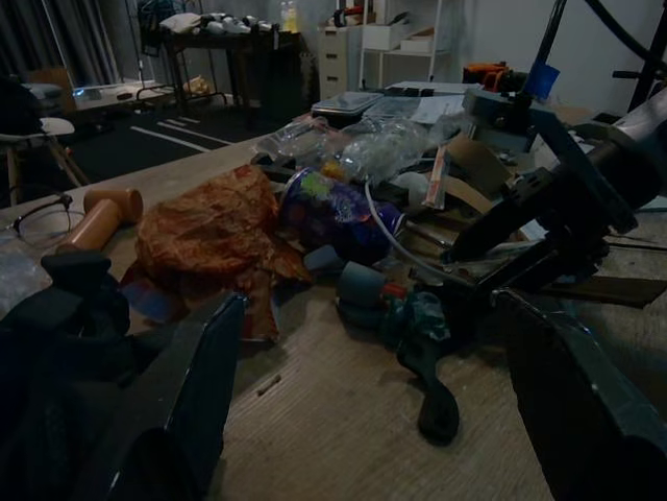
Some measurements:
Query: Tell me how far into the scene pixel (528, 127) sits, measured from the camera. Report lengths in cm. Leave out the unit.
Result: 25.1
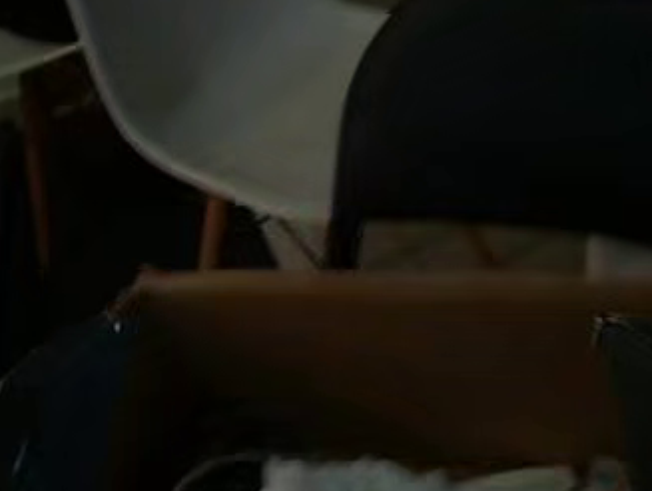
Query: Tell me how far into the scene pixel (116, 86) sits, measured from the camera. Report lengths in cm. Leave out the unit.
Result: 88.8
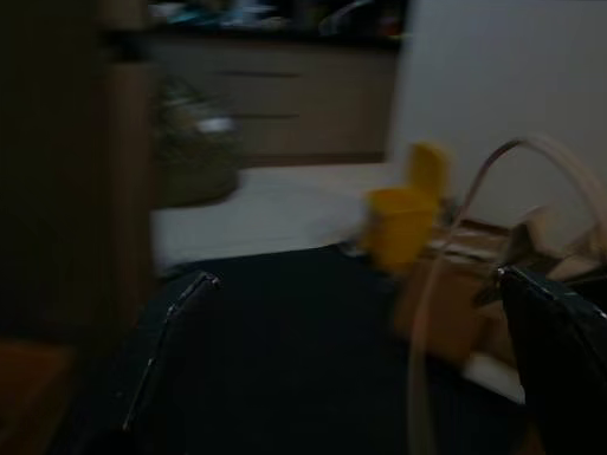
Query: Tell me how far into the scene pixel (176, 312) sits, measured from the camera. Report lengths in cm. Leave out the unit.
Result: 8.6
